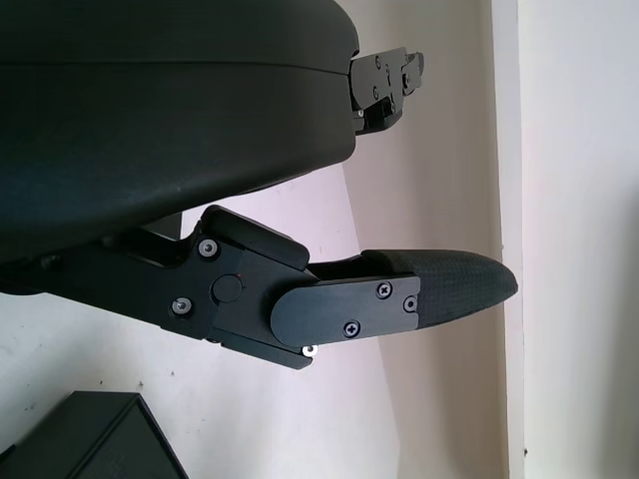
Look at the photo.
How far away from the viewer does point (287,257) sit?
80 mm
